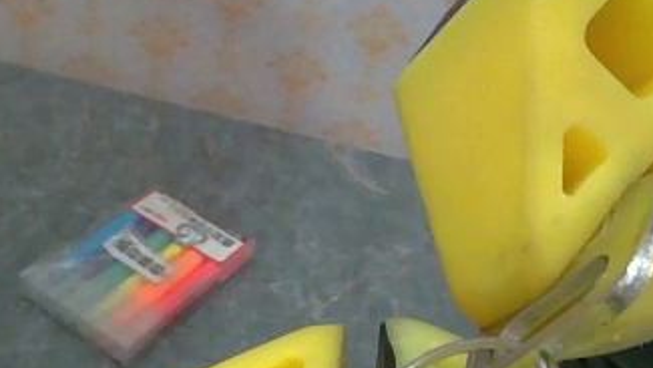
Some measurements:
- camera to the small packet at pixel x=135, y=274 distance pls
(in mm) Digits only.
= 535
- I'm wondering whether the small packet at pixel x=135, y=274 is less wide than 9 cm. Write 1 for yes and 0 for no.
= 0
